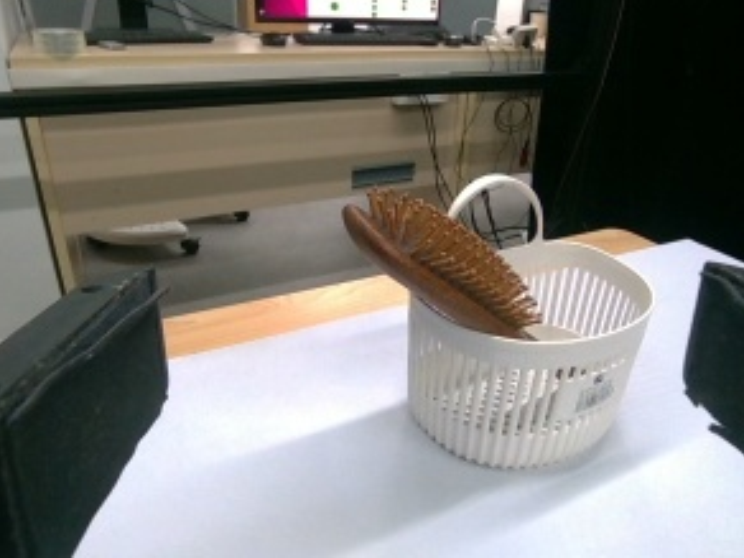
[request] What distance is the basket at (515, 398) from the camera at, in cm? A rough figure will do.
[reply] 31
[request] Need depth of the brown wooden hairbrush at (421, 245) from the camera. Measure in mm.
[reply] 274
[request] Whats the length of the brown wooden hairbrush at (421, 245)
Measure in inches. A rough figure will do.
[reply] 4
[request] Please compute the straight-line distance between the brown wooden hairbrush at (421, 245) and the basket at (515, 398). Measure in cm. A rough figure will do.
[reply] 11
